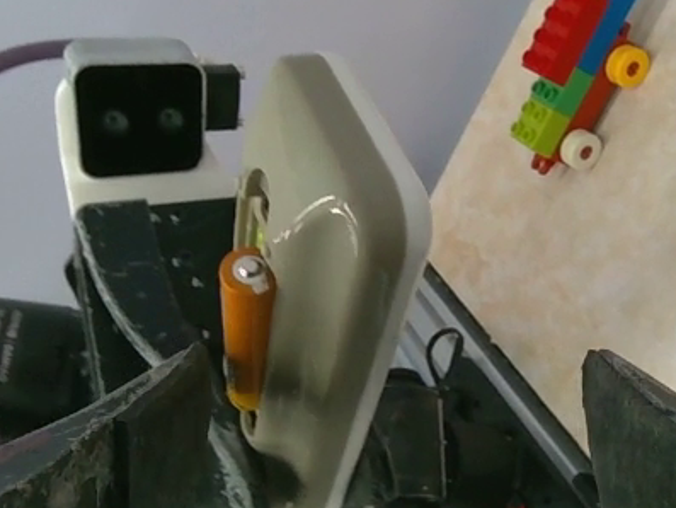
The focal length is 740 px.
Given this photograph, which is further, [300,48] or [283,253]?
[300,48]

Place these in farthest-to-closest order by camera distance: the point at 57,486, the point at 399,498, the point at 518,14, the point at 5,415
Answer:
the point at 518,14 > the point at 399,498 > the point at 5,415 > the point at 57,486

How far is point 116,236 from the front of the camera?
0.23 m

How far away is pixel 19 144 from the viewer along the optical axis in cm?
61.7

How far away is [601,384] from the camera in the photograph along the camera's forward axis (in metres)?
0.13

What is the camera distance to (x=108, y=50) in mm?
245

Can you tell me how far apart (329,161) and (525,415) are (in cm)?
43.5

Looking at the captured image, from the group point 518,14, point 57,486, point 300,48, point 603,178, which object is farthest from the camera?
point 518,14

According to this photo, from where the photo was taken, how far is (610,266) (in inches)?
18.85

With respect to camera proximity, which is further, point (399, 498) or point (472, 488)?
point (472, 488)

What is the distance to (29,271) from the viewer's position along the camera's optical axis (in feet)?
2.19

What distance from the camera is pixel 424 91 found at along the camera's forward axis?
700 mm

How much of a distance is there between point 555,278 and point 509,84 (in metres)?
0.19

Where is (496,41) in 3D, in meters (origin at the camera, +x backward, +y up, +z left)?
(-0.695, 0.203, -0.153)

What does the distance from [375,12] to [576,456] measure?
1.340ft

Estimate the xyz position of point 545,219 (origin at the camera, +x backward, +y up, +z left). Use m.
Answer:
(-0.545, 0.027, -0.158)

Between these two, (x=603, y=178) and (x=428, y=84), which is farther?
(x=428, y=84)

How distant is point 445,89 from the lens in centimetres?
70.5

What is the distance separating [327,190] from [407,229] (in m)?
0.01

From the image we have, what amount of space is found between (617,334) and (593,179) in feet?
0.39

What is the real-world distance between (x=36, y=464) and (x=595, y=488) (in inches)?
16.90

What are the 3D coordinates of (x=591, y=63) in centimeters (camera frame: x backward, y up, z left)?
(-48.7, 12.9, -17.3)

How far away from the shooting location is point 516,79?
0.62m
